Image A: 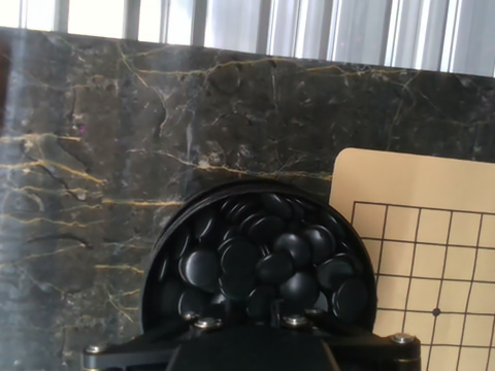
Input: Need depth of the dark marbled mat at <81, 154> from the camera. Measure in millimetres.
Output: 282
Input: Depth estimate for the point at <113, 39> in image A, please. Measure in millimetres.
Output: 277
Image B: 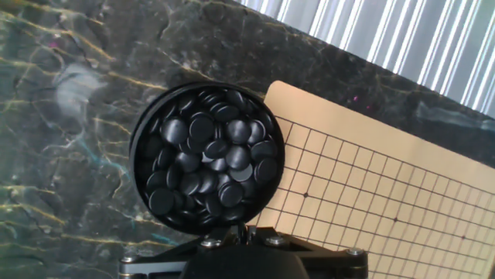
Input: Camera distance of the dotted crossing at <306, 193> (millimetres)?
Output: 386
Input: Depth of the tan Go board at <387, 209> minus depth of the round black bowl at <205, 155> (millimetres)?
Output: 137
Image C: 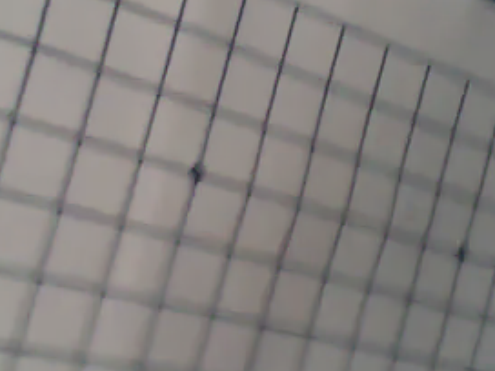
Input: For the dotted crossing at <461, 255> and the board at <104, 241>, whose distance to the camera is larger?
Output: dotted crossing
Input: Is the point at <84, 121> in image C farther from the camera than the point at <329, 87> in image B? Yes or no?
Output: No.
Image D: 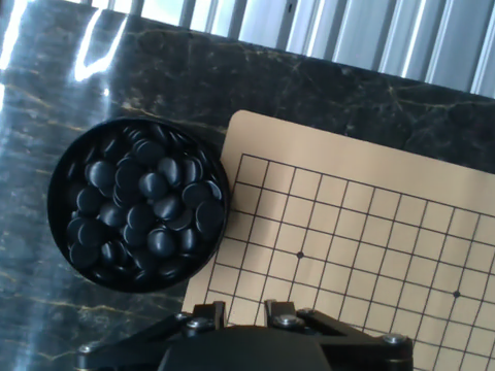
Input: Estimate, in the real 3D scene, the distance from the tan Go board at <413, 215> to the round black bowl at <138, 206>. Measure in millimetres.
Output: 224
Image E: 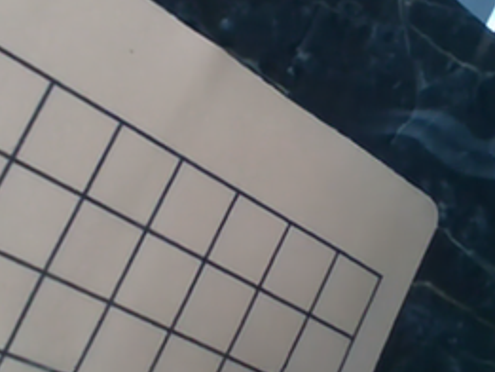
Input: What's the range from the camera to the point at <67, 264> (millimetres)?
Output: 239
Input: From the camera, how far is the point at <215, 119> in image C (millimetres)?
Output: 298
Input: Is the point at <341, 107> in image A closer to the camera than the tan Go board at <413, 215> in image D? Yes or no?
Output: Yes.
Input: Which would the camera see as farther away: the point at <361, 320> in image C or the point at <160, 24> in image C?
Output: point at <361, 320> in image C
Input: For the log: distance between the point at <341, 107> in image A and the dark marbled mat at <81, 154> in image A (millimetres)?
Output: 163
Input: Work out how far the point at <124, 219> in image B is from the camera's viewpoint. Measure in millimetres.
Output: 323
